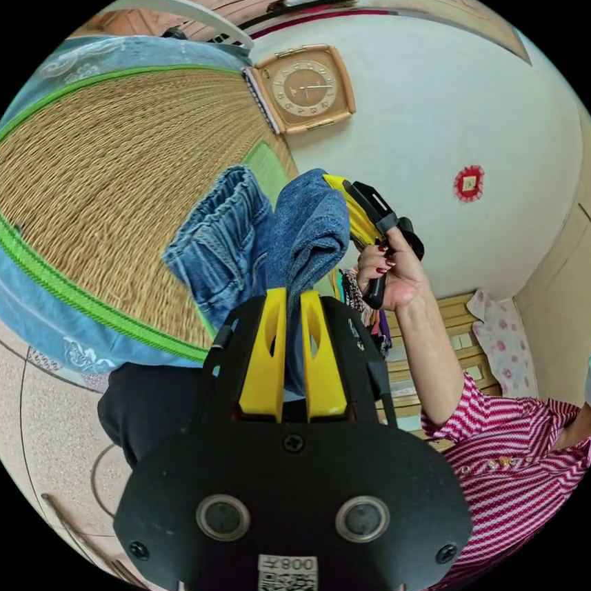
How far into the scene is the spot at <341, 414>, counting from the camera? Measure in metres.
0.062 m
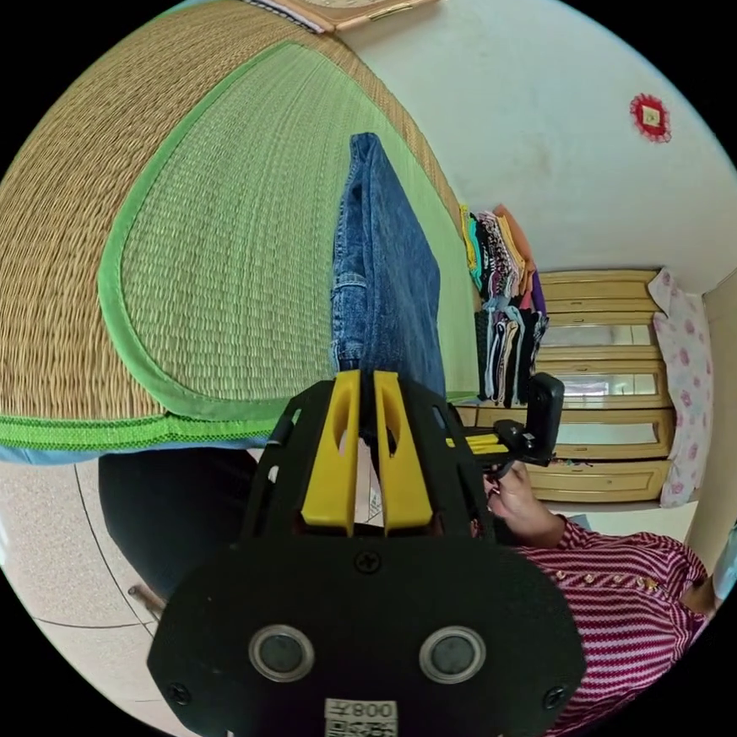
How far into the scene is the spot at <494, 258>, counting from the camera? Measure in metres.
0.971 m
